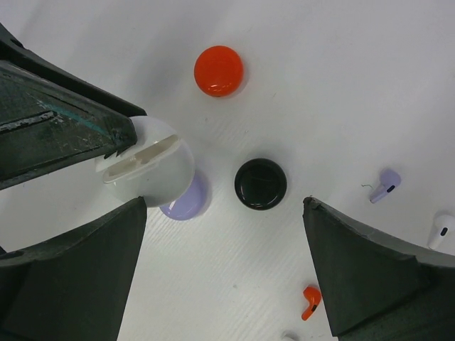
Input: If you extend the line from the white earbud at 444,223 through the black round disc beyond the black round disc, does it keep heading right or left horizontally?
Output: left
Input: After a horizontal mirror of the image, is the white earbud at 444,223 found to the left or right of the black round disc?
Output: left
